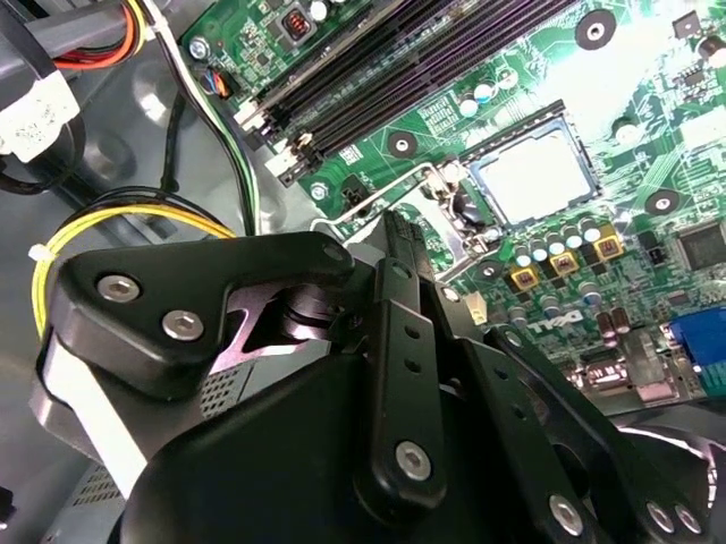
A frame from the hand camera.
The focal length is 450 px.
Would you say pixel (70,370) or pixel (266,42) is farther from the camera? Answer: pixel (266,42)
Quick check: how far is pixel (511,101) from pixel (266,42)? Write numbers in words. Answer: nine centimetres
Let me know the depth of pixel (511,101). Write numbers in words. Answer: sixteen centimetres
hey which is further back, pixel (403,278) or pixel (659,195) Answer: pixel (659,195)
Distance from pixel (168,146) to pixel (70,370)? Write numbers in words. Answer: sixteen centimetres
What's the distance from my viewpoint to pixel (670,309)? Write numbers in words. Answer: twenty-one centimetres
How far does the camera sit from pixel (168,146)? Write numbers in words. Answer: twenty-one centimetres
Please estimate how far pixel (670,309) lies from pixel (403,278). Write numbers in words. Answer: sixteen centimetres
